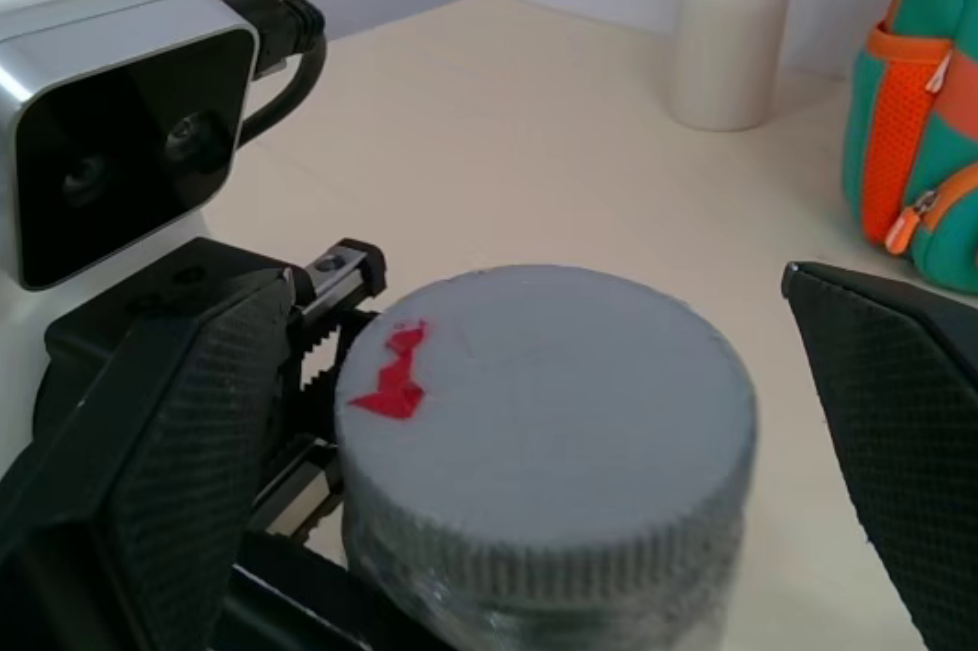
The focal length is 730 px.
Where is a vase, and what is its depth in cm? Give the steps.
Position in the image: (732, 30)
Edge pixels: (678, 18), (783, 36)
Span in pixels = √((783 − 678)² + (36 − 18)²) = 107 px
True span ≈ 7.3 cm
Depth = focal length × true span / span in pixels = 730 × 7.3 / 107 = 49.8 cm
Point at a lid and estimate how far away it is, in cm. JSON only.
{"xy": [548, 425], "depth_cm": 7.6}
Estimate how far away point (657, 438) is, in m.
0.07
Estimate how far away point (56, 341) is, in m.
0.12
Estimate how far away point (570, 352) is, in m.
0.09
